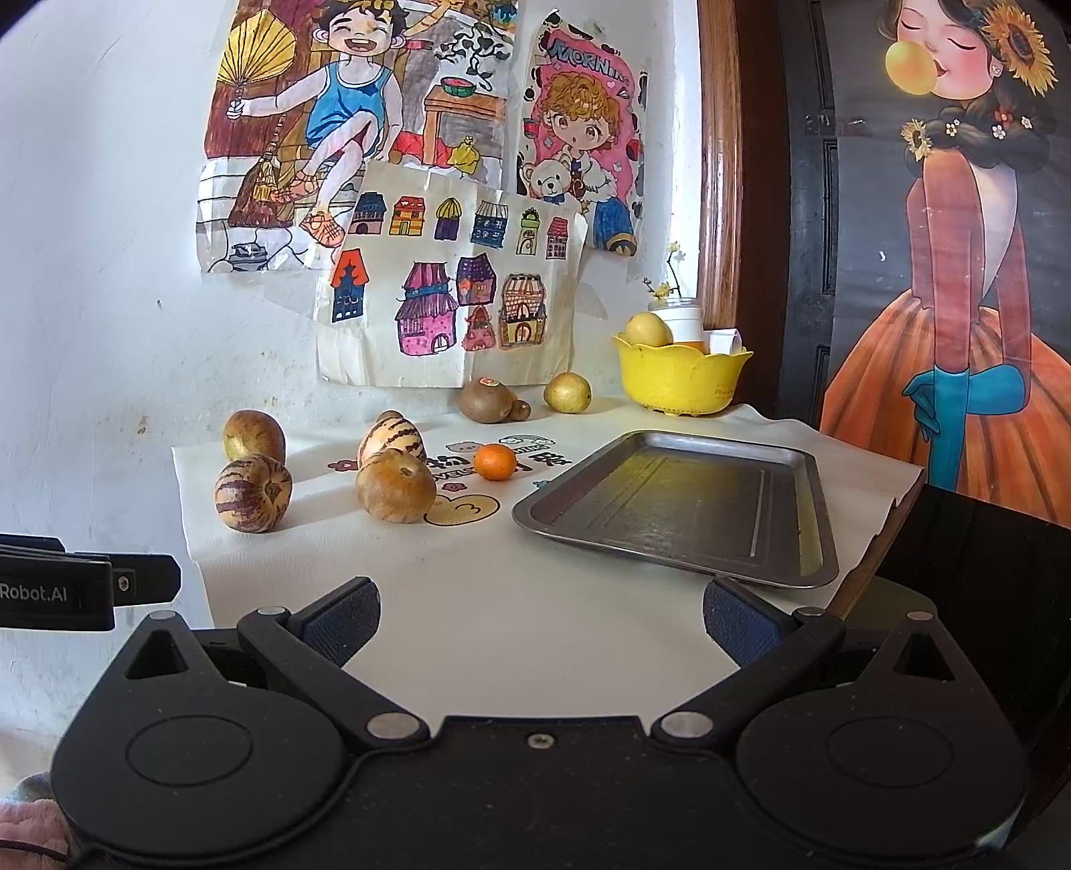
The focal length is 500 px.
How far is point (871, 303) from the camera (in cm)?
74.4
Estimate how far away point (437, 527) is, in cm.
31.3
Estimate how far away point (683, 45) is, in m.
0.66
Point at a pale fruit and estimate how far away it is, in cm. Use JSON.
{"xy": [648, 330], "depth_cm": 63.6}
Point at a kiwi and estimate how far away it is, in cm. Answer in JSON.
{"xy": [486, 400], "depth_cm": 57.1}
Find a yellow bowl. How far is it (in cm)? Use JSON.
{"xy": [680, 379], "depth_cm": 64.8}
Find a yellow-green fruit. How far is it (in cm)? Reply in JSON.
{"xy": [567, 392], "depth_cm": 64.8}
